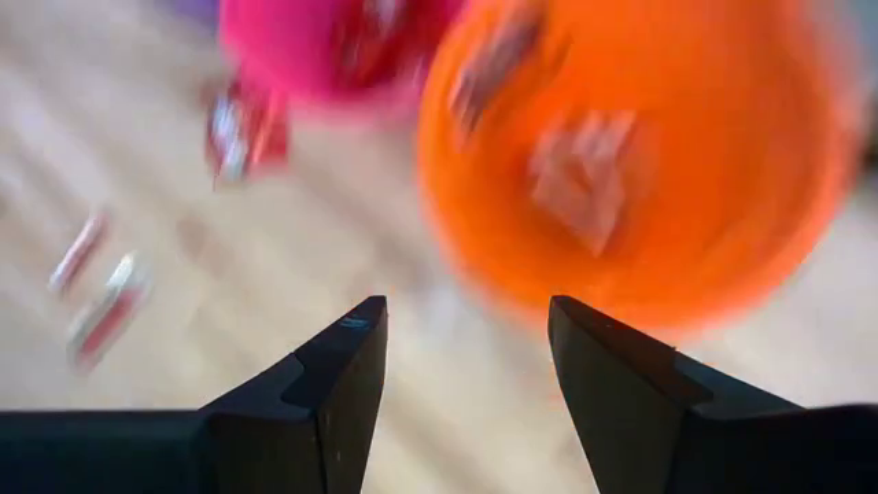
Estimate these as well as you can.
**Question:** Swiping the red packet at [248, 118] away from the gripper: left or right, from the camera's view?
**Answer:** left

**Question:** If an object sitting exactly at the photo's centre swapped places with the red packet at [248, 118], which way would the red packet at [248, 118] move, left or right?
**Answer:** right

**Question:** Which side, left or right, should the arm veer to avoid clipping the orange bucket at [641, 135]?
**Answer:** left

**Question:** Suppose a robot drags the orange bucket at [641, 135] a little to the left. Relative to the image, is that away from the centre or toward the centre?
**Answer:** toward the centre

